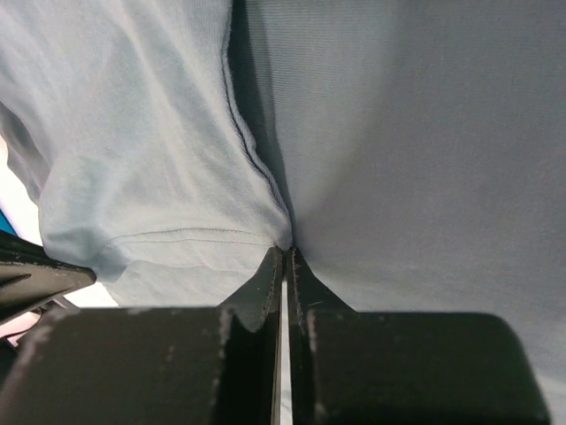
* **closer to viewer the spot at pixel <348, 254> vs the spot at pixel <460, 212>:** the spot at pixel <460, 212>
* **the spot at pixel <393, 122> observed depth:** 10 cm
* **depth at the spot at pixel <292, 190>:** 14 cm
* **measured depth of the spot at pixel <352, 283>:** 15 cm
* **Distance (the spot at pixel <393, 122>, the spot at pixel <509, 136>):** 3 cm
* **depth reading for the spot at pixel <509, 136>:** 9 cm
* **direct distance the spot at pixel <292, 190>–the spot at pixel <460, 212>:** 6 cm
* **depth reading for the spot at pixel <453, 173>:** 10 cm
